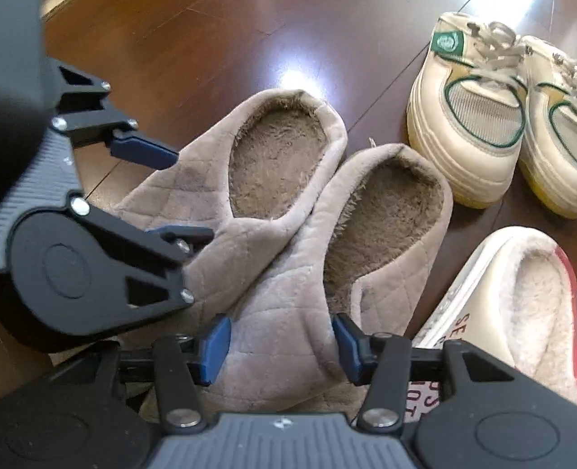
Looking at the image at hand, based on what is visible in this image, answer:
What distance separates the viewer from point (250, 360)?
0.395ft

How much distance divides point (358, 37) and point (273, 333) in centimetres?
34.9

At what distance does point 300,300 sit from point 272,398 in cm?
4.0

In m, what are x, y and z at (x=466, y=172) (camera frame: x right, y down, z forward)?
(0.124, -0.044, 0.211)

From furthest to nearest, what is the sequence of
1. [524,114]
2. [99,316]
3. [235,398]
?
[524,114] → [235,398] → [99,316]

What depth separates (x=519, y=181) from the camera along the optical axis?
10.32 inches

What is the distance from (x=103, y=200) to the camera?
26.1 cm

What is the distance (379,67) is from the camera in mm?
317

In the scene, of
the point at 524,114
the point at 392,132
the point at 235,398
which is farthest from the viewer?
the point at 392,132

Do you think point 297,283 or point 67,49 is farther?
point 67,49

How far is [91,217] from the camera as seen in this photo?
9.2 cm

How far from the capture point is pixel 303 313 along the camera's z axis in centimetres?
12.1

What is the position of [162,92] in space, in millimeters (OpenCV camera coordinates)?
(-129, -148, 313)

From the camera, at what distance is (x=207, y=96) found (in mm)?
305

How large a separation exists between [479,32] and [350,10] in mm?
204

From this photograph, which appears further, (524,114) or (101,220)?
(524,114)

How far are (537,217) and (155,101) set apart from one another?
15.27 inches

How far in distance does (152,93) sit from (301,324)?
0.994ft

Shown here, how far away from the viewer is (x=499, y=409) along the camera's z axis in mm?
53

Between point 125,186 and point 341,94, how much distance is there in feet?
0.702

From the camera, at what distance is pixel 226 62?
322mm

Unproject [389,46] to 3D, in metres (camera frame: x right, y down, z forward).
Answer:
(0.114, -0.213, 0.330)
